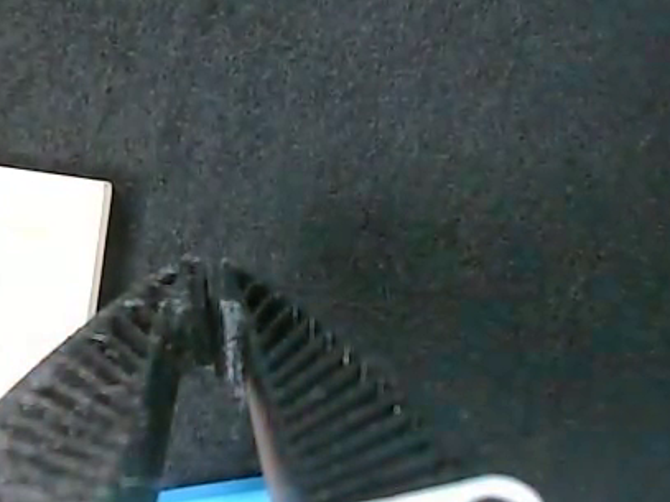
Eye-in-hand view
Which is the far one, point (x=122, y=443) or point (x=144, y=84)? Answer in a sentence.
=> Out of point (x=122, y=443) and point (x=144, y=84), the one further from the camera is point (x=144, y=84).
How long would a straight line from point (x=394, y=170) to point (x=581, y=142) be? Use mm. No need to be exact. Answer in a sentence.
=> The direct distance between point (x=394, y=170) and point (x=581, y=142) works out to 40mm.
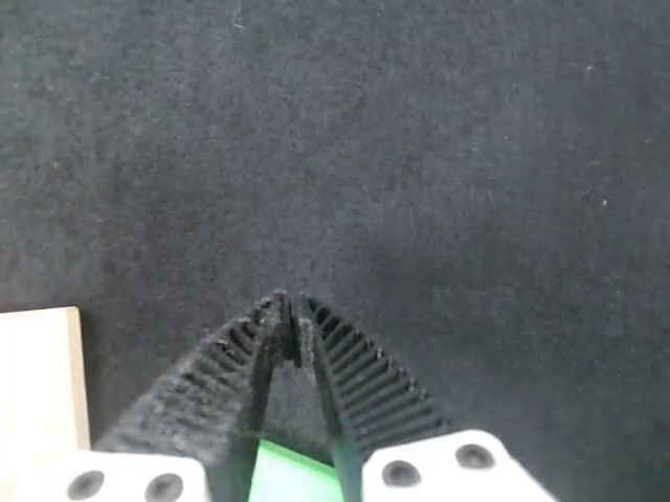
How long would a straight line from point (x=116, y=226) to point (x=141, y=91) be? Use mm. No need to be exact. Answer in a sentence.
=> The direct distance between point (x=116, y=226) and point (x=141, y=91) works out to 47mm.
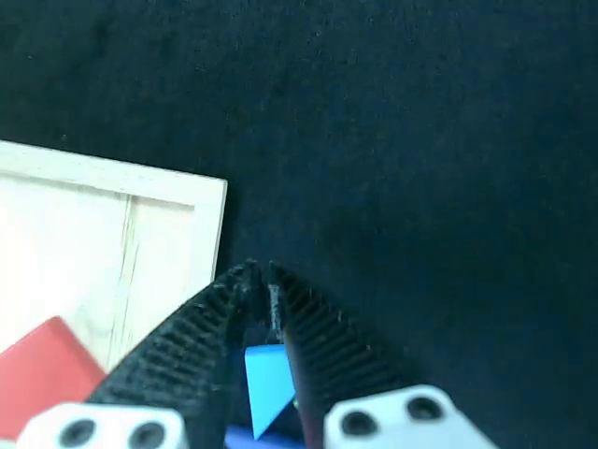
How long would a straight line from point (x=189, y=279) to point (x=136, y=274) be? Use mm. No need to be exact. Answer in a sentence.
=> The direct distance between point (x=189, y=279) and point (x=136, y=274) works out to 20mm.
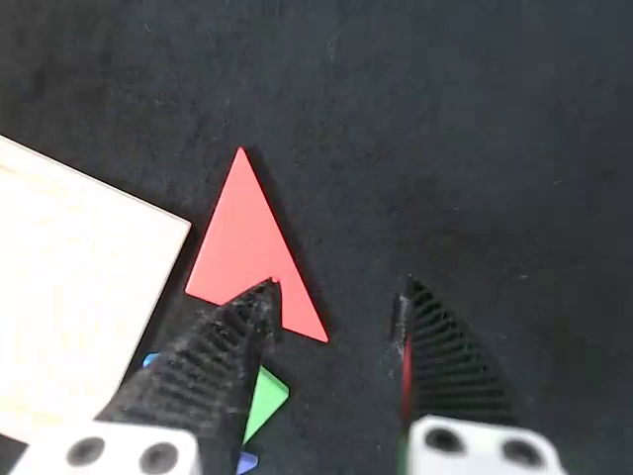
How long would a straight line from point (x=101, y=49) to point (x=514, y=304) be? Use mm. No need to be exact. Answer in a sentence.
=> The direct distance between point (x=101, y=49) and point (x=514, y=304) works out to 220mm.
